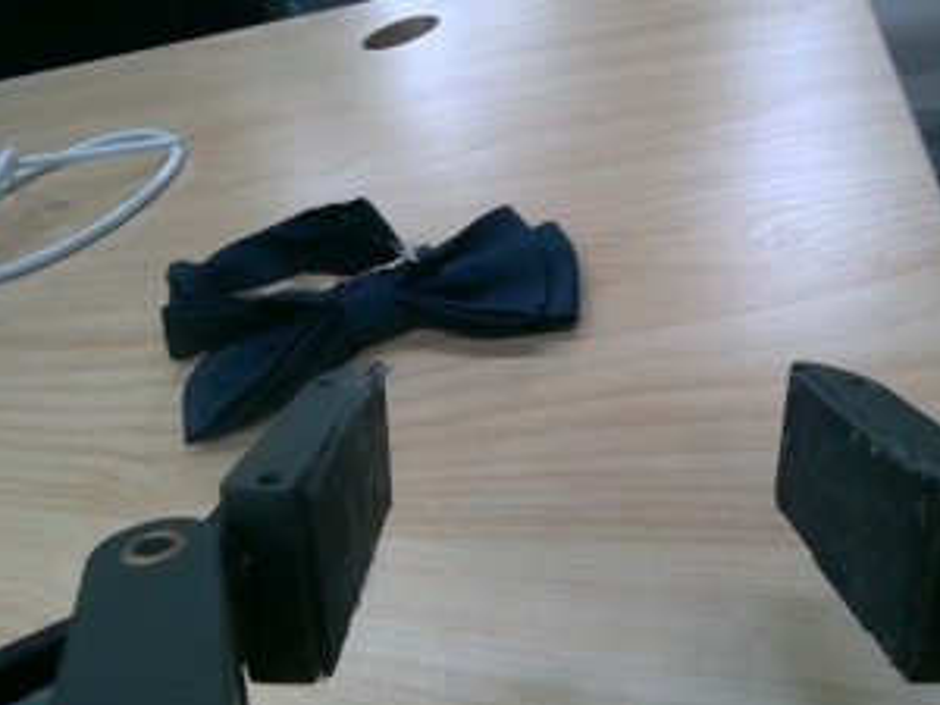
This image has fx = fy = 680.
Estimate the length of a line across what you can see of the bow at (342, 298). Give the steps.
Actual size ≈ 13.0 cm
Edges: (169, 353), (557, 232)
Apparent size = √((557 − 169)² + (353 − 232)²) = 406 px
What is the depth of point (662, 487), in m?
0.147
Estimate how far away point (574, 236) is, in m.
0.218
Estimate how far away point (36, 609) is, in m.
0.163
